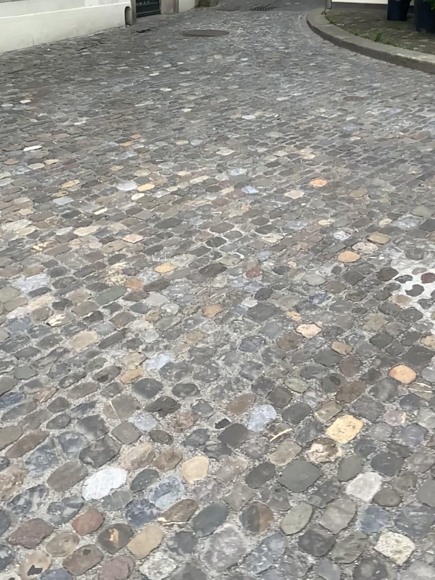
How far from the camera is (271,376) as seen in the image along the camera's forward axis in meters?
2.34

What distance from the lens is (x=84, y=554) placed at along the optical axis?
5.62 feet

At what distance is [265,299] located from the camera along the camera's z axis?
2.77 metres

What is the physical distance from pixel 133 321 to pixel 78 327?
22cm

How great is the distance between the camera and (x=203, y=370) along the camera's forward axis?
2.37 meters

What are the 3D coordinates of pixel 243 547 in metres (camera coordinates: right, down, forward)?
(0.07, 0.66, 1.73)

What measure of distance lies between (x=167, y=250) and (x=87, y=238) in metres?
0.43

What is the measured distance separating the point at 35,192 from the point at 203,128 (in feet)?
5.13

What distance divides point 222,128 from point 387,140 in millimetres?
1215

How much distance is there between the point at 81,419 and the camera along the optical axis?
84.2 inches

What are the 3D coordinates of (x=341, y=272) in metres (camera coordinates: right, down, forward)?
(0.56, -0.08, 2.97)

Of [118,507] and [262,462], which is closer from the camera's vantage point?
[118,507]

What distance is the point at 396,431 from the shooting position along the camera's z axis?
6.88 feet

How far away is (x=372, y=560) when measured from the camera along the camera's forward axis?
5.57 feet

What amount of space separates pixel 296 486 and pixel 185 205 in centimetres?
206

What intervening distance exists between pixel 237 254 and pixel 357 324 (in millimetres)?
753

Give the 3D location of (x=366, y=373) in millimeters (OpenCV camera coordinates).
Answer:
(528, 294, 2352)

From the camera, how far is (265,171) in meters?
4.11

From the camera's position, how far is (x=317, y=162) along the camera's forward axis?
14.0ft
